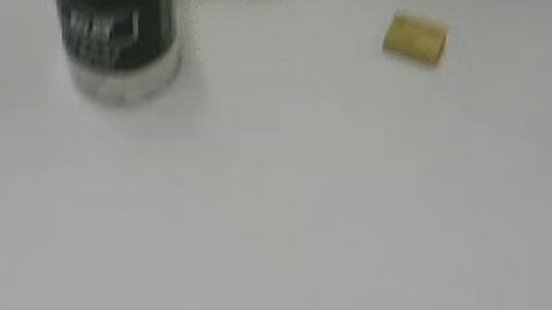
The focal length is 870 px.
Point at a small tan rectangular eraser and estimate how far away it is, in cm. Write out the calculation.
Location: (413, 38)
Edges: (387, 30), (443, 47)
Size in pixels = √((443 − 387)² + (47 − 30)²) = 59 px
Physical size ≈ 3.2 cm
Depth = focal length × physical size ÷ size in pixels = 870 × 3.2 ÷ 59 = 47.2 cm
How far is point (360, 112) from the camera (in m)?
0.467
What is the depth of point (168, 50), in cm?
45.0
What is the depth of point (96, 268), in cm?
40.4
